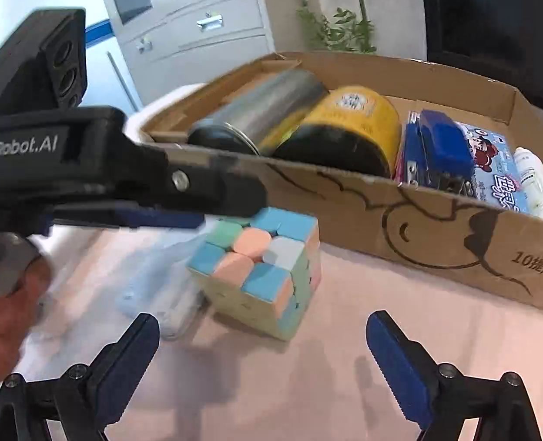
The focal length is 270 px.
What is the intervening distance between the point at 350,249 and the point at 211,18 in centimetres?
92.6

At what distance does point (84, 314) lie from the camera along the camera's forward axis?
19.9 cm

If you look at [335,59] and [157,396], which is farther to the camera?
[335,59]

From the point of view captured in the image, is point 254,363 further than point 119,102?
No

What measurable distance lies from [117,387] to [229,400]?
9.9cm

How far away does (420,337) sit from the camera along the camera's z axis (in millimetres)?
144

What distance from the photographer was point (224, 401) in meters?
0.14

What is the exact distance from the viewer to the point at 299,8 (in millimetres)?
776

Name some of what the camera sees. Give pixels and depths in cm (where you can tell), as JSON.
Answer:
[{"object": "silver can", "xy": [261, 109]}, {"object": "white tube", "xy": [535, 178]}, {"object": "cardboard box", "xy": [436, 236], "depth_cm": 15.3}, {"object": "pastel puzzle cube", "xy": [257, 270]}, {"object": "yellow can", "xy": [348, 127]}, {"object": "printed packet", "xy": [491, 171]}]

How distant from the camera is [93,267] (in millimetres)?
240

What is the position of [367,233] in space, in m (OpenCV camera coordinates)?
(0.068, 0.009, 0.183)

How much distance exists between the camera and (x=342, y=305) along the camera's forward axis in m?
0.17

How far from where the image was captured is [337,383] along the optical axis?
137 mm

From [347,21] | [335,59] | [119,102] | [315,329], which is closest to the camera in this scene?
[315,329]

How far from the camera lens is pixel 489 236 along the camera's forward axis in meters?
0.13

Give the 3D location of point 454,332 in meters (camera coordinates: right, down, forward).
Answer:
(0.125, 0.073, 0.140)

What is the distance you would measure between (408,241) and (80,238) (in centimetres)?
35.3

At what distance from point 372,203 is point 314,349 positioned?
99mm
